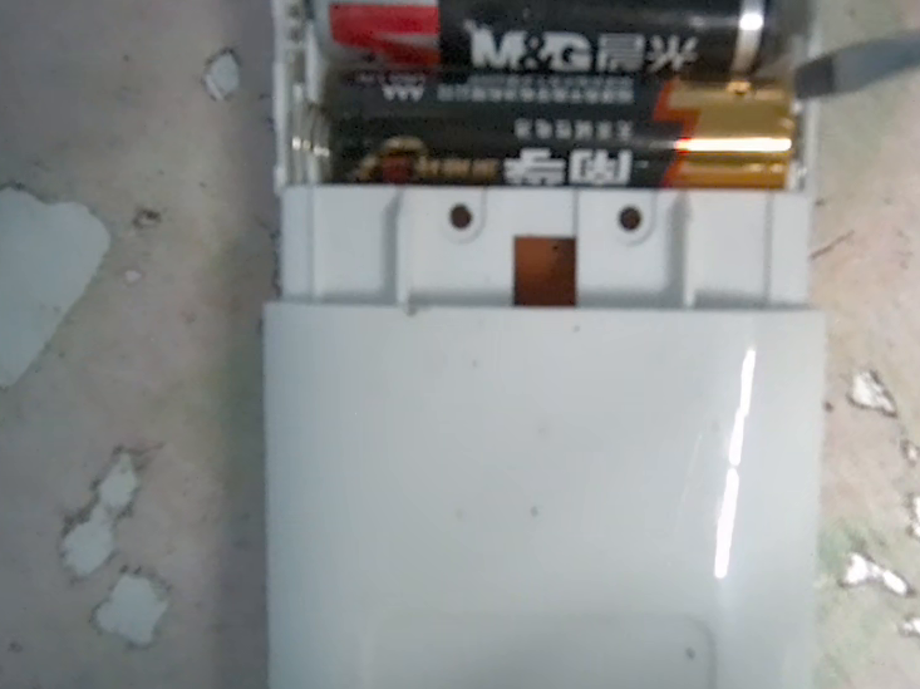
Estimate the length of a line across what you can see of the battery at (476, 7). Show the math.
Actual size ~ 4.6 cm
Edge pixels: (313, 4), (771, 13)
Size in the image = sqrt((771 - 313)**2 + (13 - 4)**2) = 458 px
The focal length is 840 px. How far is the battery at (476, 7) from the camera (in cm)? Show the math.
Depth = focal length * actual size / size in the image = 840 * 4.6 / 458 = 8.4 cm
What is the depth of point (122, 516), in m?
0.097
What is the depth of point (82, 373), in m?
0.096
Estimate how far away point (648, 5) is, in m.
0.084
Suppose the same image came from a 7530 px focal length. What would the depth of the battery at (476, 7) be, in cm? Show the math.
Depth = focal length * actual size / size in the image = 7530 * 4.6 / 458 = 75.6 cm
